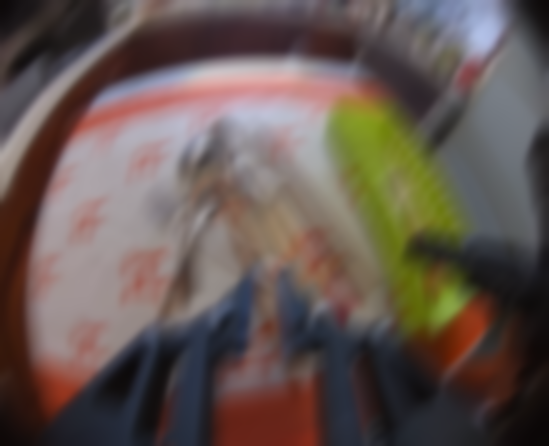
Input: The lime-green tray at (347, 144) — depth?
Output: 241 millimetres
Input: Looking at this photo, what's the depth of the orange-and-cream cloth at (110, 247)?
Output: 179 millimetres
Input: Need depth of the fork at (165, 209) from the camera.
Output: 206 millimetres
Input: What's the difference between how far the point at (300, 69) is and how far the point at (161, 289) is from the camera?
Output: 230 millimetres
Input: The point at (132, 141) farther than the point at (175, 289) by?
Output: 79 millimetres
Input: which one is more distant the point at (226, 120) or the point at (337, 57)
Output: the point at (337, 57)
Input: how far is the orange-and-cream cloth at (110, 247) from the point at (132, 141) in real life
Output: 162 millimetres
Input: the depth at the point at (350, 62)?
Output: 878 millimetres
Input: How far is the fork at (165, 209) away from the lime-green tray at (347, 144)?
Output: 226 millimetres
